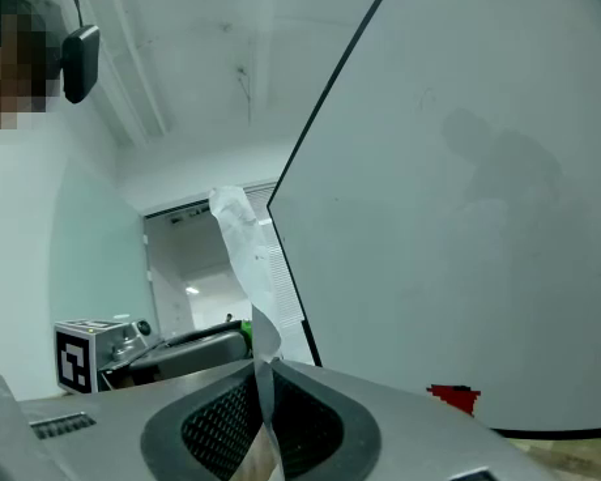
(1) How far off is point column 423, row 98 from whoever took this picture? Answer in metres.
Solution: roughly 0.286 metres
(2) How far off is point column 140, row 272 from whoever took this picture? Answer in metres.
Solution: roughly 1.140 metres
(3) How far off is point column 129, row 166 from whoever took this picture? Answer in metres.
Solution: roughly 1.554 metres
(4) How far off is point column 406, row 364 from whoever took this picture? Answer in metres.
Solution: roughly 0.375 metres
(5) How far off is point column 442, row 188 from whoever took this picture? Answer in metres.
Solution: roughly 0.299 metres
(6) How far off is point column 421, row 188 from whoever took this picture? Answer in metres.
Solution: roughly 0.331 metres
